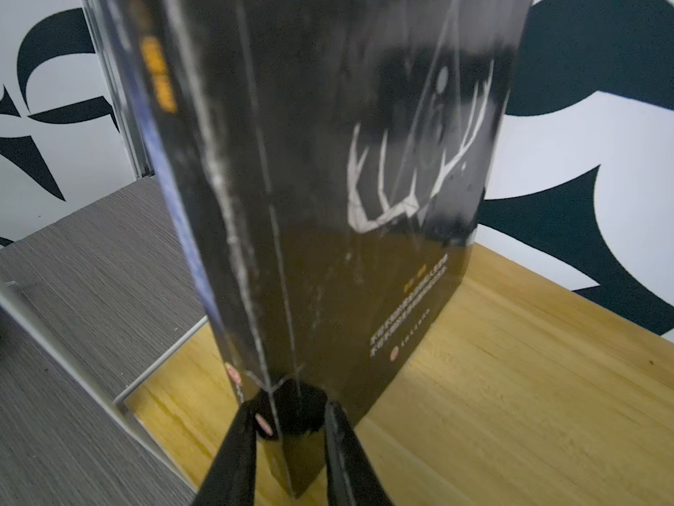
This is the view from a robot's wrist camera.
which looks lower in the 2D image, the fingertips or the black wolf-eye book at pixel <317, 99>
the fingertips

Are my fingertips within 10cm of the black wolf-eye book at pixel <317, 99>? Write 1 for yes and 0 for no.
1

